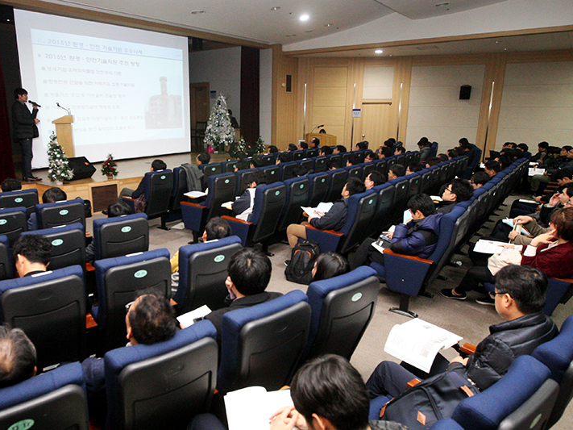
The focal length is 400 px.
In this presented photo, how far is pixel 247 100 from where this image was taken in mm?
13517

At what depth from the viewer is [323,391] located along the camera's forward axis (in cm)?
119

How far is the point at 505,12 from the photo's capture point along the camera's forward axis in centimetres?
897

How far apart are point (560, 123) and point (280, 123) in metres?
8.18

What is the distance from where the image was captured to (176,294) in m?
2.86

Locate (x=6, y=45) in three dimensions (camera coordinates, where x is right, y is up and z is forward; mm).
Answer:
(-7199, 4343, 10180)

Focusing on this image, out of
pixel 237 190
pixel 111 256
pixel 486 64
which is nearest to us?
pixel 111 256

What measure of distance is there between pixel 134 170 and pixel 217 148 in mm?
4116

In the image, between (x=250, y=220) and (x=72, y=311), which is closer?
(x=72, y=311)

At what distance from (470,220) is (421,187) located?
1913 mm

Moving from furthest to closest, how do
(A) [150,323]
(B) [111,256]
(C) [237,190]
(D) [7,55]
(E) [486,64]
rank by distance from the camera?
(E) [486,64] → (D) [7,55] → (C) [237,190] → (B) [111,256] → (A) [150,323]

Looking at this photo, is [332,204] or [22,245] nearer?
[22,245]

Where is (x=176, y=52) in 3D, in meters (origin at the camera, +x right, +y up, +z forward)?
(-2.86, 4.25, 10.46)

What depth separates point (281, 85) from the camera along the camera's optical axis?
13.4 m

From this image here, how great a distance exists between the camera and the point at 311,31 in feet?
37.5

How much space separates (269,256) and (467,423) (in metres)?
4.05

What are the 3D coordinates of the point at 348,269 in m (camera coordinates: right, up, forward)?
(0.40, -0.36, 2.64)

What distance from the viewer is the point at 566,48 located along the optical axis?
10815 millimetres

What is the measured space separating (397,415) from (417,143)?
1292cm

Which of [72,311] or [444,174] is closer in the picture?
[72,311]

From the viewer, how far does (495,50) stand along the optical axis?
1139 cm

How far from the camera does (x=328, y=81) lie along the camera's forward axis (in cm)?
1403

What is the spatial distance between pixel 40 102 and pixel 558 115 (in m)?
13.0
